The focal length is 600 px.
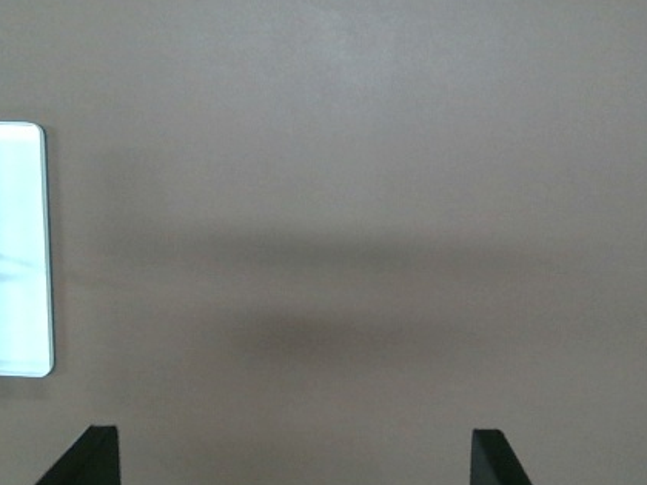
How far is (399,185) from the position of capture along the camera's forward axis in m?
0.53

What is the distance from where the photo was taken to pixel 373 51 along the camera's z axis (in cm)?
50.3

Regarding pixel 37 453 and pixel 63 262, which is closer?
pixel 63 262

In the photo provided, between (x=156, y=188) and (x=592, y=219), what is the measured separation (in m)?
0.39

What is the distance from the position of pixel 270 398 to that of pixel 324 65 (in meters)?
0.31

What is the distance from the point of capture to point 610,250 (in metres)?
0.53

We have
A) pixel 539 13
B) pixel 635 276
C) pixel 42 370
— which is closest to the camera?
pixel 539 13

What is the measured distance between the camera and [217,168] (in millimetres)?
530

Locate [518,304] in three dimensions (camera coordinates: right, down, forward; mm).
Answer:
(177, 56, 542)

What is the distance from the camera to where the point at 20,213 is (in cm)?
54.2

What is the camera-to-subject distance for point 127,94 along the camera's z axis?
52.1 centimetres

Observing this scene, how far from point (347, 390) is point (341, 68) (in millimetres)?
294

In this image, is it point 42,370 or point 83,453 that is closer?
point 83,453

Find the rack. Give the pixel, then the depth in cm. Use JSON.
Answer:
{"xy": [5, 245], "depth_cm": 54.9}

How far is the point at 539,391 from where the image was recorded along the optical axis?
1.831 feet

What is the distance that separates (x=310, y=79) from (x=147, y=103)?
0.14 m

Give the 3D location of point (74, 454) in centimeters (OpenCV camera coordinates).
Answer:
(-5.5, 4.7, 13.6)

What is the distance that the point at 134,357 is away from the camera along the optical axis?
0.57 metres
